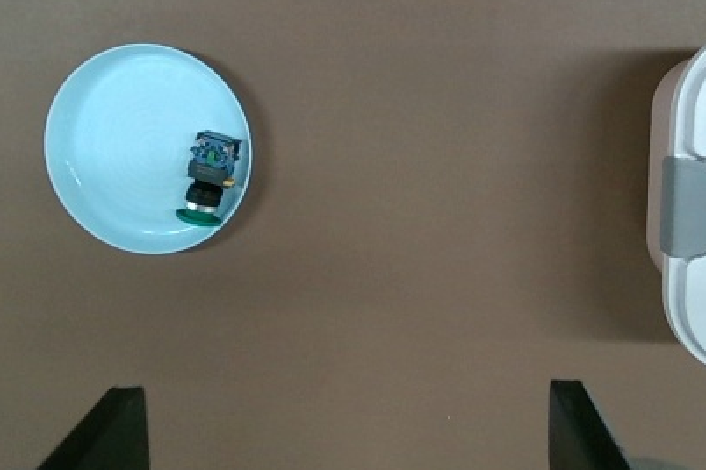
How wide must the gripper open to fit around the plate at pixel <127, 118> (millimetres)? No need to be exact. -> I'd put it at 183 mm.
How far off is the plate at pixel <127, 118> from whoever took this picture (millimetres)? No need to be exact. -> I'd estimate 604 mm.
